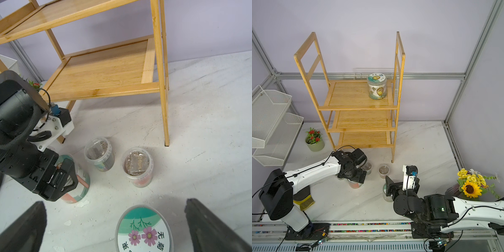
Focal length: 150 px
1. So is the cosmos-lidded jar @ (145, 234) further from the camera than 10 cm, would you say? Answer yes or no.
Yes.
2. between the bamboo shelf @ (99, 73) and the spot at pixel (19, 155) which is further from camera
The bamboo shelf @ (99, 73).
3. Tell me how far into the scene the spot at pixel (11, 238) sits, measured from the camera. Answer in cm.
6.5 cm.
